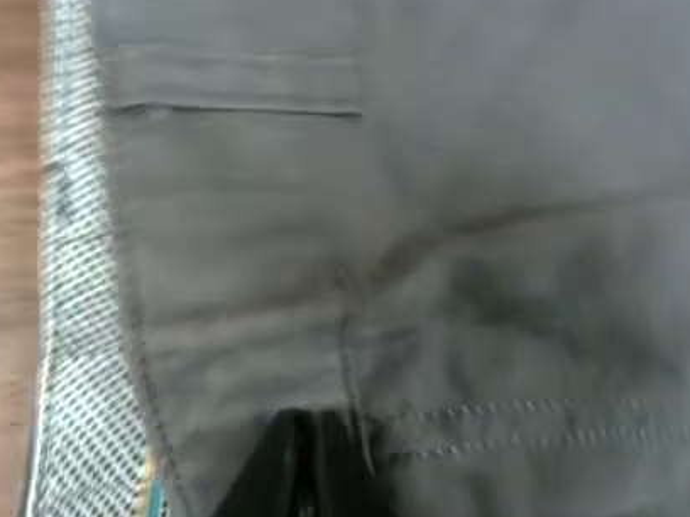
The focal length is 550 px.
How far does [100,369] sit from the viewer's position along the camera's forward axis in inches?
3.70

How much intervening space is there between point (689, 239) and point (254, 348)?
0.370 ft

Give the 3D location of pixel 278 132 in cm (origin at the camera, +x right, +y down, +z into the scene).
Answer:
(-1.4, -2.6, 11.3)

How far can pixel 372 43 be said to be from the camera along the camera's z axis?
12.2 centimetres

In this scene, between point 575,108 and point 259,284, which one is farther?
point 575,108

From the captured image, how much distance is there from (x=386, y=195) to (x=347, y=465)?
0.061 meters

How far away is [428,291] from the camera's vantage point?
4.63 inches

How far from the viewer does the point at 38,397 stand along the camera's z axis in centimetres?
9.0

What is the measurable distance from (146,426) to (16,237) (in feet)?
0.131

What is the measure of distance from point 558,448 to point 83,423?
98mm

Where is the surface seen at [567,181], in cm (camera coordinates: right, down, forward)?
(5.2, -1.8, 13.3)

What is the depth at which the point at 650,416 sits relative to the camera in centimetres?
13.3

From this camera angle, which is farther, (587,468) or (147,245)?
(587,468)

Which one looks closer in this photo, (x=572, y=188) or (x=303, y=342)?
(x=303, y=342)

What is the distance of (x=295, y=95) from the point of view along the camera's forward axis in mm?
115

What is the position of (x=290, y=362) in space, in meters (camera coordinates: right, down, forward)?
(-0.011, 0.020, 0.106)

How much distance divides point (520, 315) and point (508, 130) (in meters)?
0.043

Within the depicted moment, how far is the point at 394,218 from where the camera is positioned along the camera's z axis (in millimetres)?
118

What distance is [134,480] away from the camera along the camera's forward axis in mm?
93

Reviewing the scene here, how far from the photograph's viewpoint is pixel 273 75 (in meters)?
0.114

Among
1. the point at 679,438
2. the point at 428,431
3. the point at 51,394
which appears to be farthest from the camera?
the point at 679,438

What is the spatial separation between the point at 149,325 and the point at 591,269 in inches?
3.92

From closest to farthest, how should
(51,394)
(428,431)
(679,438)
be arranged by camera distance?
(51,394) < (428,431) < (679,438)
